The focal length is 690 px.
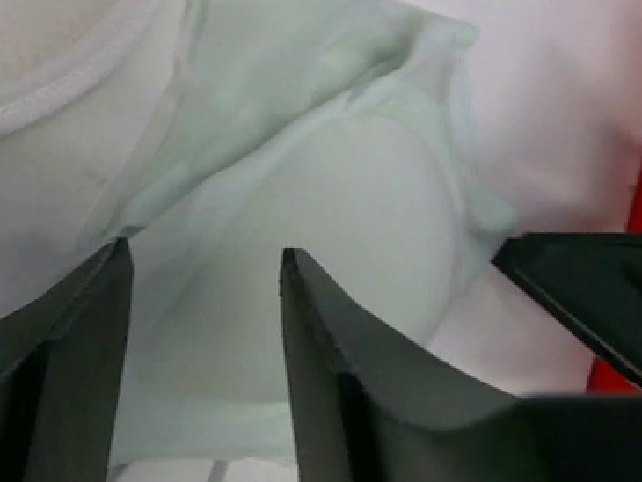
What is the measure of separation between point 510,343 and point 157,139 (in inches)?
9.39

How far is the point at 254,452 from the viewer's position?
9.95 inches

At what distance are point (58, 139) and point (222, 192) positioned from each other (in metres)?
0.053

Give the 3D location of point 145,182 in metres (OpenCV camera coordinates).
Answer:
(-0.053, -0.018, 0.202)

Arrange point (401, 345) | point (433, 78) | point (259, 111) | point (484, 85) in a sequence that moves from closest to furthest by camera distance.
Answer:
point (401, 345), point (259, 111), point (433, 78), point (484, 85)

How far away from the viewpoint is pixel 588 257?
245mm

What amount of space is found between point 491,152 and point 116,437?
209 mm

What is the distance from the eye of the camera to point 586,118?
38.5 cm

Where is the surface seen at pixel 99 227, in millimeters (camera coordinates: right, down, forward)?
(-64, -4, 194)

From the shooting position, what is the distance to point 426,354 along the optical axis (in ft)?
0.304

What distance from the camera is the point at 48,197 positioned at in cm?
18.2

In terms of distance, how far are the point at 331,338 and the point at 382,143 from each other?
0.547ft

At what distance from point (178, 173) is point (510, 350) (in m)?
0.229

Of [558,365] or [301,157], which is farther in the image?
[558,365]

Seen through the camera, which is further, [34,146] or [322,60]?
[322,60]

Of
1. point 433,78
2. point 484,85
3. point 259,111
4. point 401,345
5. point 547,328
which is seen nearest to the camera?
point 401,345

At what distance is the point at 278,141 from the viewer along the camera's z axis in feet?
0.728

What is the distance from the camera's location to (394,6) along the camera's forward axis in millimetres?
262

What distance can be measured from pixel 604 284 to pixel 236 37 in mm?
146

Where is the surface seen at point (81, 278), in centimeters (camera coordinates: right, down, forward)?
(-4.2, 0.7, 11.7)

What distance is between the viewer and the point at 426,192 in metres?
0.270

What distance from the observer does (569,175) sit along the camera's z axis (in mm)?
382
